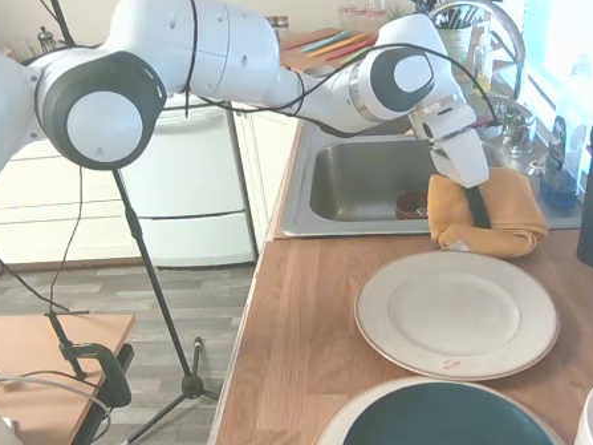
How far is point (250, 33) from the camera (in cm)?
57.2
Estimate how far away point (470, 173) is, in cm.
71.7
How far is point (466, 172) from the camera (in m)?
0.72
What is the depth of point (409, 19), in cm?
73.0
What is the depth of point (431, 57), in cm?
73.8
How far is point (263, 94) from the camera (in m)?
0.63
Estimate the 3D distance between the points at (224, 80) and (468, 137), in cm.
34.6
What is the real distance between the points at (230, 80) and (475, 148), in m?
0.35
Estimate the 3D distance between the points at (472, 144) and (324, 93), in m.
0.23
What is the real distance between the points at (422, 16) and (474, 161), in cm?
22.2
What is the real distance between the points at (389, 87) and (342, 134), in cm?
14.1
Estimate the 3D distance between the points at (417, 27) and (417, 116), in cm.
12.4
